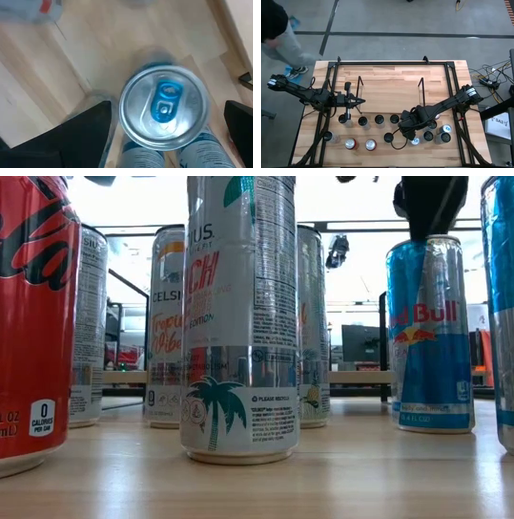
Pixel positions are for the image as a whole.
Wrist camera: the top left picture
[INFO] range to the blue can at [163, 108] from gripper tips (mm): 7
